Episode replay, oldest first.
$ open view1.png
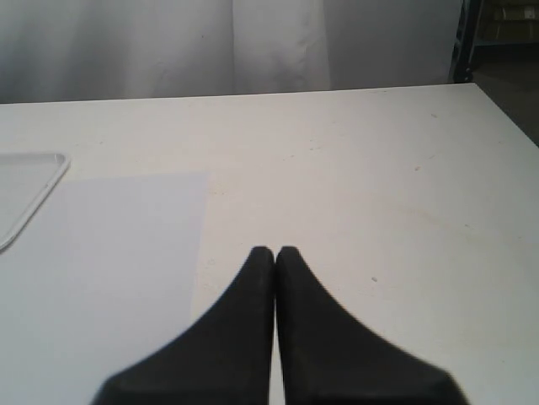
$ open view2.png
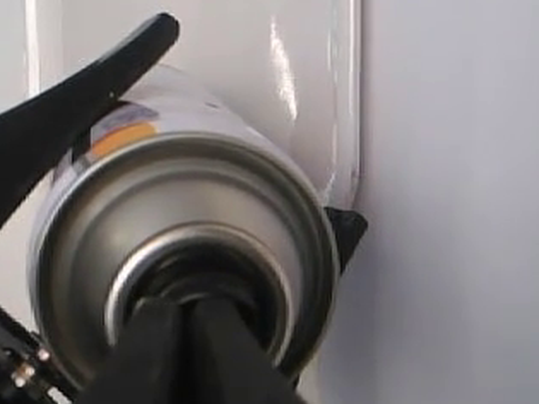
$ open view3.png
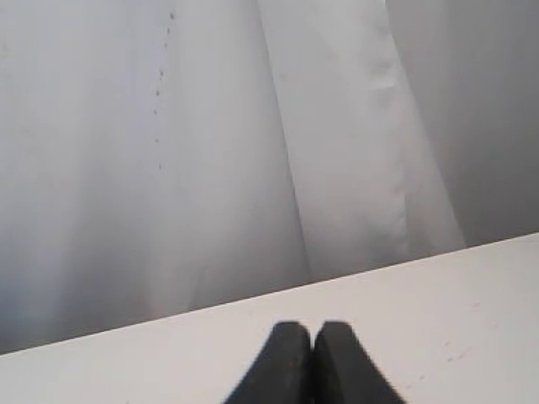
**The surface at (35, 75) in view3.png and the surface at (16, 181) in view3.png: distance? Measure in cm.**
approximately 13 cm

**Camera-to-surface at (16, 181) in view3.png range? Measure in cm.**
approximately 80 cm

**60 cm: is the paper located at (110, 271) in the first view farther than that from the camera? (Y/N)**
N

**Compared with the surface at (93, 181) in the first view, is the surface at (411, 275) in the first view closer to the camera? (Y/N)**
Y

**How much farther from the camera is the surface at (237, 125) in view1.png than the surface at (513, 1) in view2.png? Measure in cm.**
39 cm

